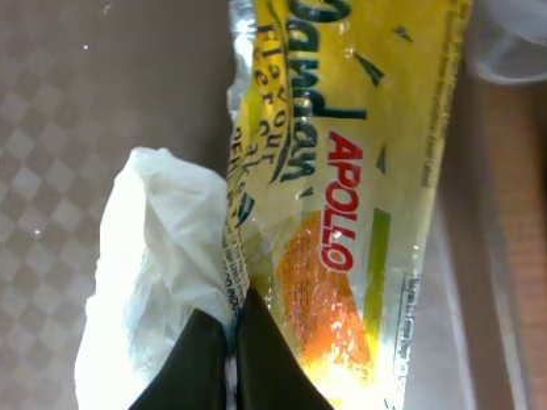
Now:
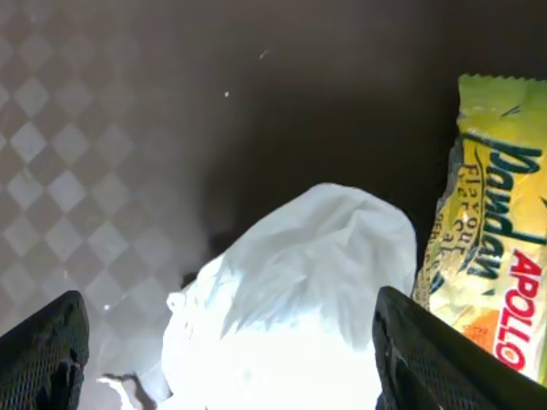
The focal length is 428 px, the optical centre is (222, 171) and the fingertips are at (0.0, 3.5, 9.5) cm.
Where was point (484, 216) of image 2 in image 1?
[292, 99]
